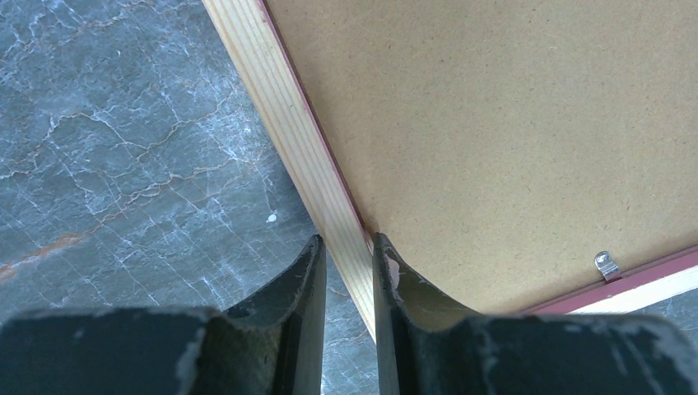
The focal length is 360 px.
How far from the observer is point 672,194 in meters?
0.161

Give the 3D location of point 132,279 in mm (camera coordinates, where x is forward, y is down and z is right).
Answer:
(159, 36, -100)

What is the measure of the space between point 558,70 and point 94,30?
0.167 metres

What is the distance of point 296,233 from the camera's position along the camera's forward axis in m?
0.158

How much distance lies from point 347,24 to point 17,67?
0.115m

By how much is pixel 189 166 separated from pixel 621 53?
0.173 metres

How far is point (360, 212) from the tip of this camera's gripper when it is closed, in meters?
0.014

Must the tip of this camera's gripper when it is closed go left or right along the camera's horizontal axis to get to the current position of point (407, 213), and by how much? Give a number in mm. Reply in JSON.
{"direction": "right", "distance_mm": 25}

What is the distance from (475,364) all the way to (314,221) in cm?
11.3

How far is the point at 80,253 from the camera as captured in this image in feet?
0.496

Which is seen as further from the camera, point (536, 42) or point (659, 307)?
point (659, 307)

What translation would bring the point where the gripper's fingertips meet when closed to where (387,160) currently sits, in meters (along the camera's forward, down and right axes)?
(-0.005, -0.034, 0.015)

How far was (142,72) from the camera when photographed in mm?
126

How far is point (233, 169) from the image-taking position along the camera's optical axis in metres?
0.144

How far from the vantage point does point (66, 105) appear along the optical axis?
12.8 cm

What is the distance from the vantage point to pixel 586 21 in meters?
0.129

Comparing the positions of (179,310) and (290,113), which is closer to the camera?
(179,310)

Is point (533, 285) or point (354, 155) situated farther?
point (533, 285)

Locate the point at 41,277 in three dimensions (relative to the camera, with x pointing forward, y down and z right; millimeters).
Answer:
(154, 35, -137)

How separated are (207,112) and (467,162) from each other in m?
0.105

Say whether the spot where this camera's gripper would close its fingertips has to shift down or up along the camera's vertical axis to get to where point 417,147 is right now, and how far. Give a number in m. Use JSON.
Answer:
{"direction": "up", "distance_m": 0.039}

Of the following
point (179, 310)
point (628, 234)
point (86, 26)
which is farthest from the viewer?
point (628, 234)

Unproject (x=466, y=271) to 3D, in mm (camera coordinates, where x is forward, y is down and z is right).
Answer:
(169, 34, 53)

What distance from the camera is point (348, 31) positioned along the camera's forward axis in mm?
124

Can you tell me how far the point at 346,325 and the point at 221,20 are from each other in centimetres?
14.6

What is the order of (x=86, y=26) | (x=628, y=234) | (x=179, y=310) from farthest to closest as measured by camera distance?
(x=628, y=234), (x=86, y=26), (x=179, y=310)

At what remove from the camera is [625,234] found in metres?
0.168
